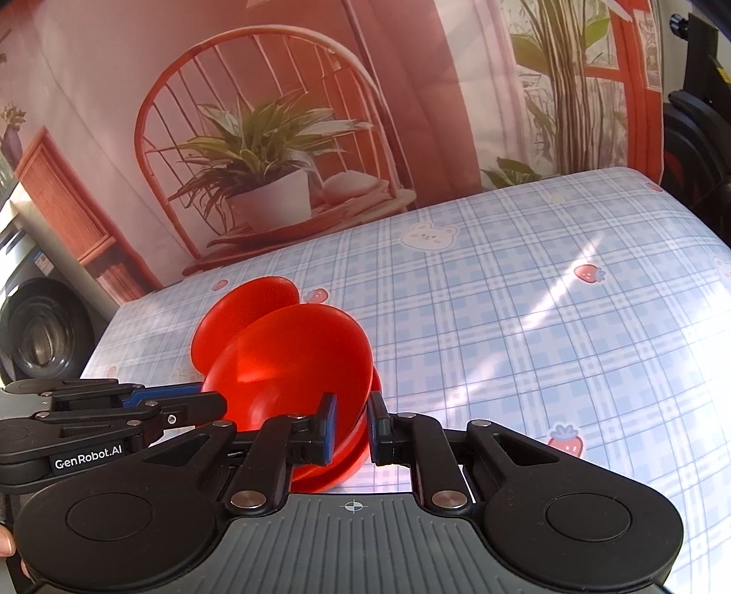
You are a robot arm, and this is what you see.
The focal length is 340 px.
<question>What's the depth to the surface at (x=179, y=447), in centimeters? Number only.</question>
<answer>7.5</answer>
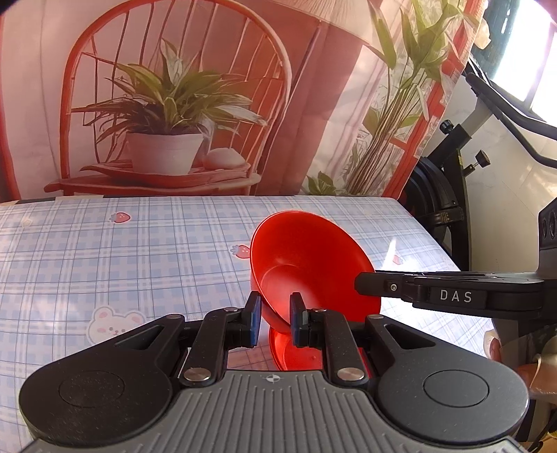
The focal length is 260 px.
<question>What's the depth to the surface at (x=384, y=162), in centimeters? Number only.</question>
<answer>65.9</answer>
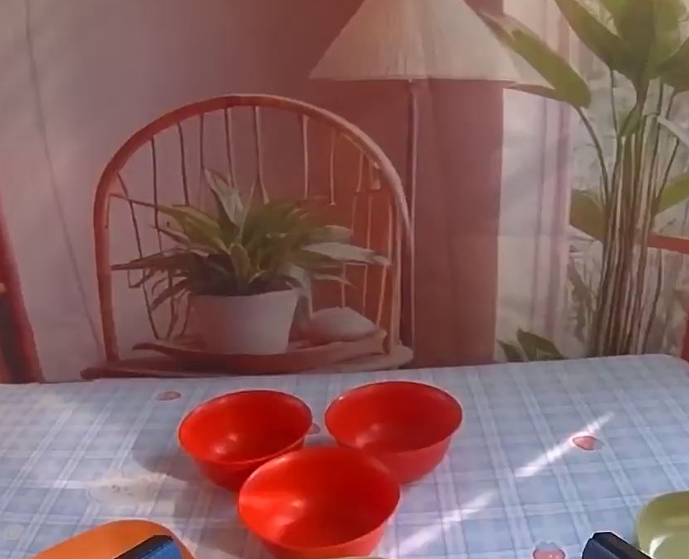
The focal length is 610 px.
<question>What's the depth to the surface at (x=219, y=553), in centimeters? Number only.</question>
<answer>43.1</answer>
